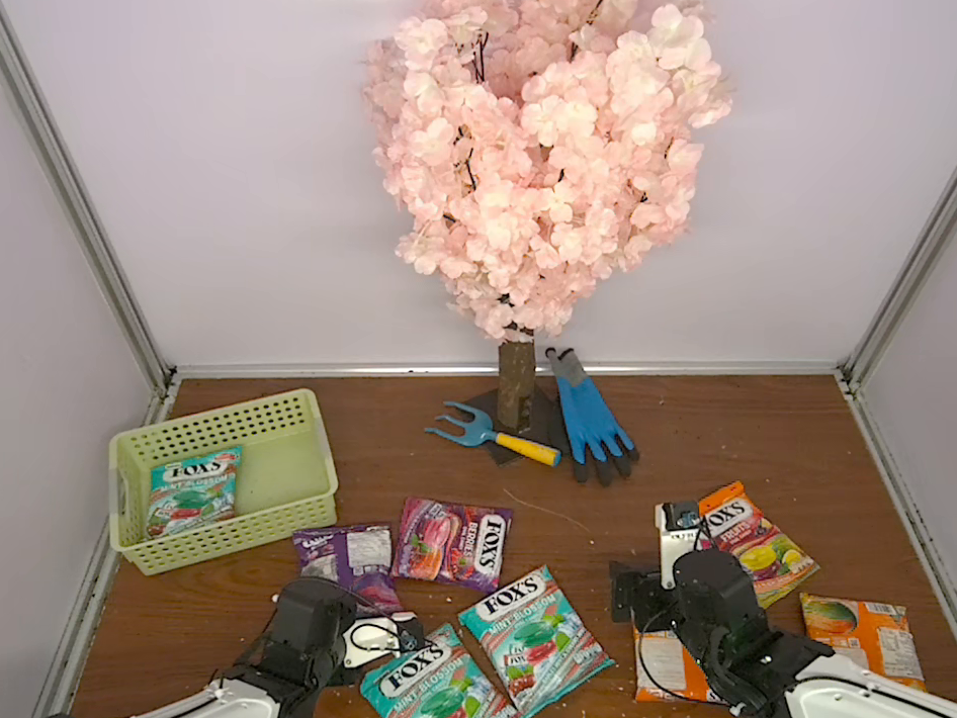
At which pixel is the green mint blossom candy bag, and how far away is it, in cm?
(536, 645), 90.6 cm
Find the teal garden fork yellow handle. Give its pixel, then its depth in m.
(473, 436), 1.141 m
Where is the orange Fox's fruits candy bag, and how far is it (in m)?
(776, 569), 0.976 m
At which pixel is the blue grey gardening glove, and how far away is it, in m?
(593, 438), 1.113 m
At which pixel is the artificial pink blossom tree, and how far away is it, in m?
(544, 108), 0.662 m
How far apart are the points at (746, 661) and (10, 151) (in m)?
1.02
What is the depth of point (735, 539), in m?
1.00
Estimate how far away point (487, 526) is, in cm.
101.1
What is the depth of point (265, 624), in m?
0.72
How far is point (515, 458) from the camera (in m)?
1.12
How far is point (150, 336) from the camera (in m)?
1.21
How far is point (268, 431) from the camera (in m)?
1.14
